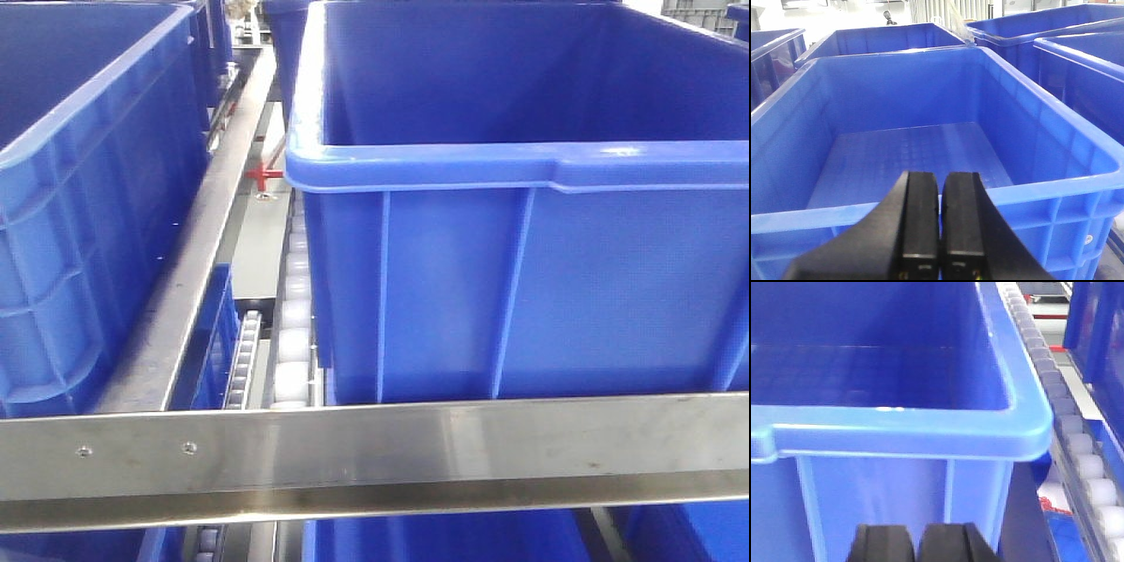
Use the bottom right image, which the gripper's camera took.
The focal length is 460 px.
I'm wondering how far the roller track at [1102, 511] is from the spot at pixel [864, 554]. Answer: 34.4 centimeters
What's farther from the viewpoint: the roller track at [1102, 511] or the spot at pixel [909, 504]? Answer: the roller track at [1102, 511]
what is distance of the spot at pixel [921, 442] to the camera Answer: 19.0 centimeters
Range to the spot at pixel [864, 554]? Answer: 9.8 centimeters
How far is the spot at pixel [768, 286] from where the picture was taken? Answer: 60.9 centimeters
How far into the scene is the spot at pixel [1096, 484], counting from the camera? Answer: 42.9 centimeters
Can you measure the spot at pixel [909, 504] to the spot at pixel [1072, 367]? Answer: 49.9 centimeters
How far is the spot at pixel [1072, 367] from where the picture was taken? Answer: 66.6 centimeters
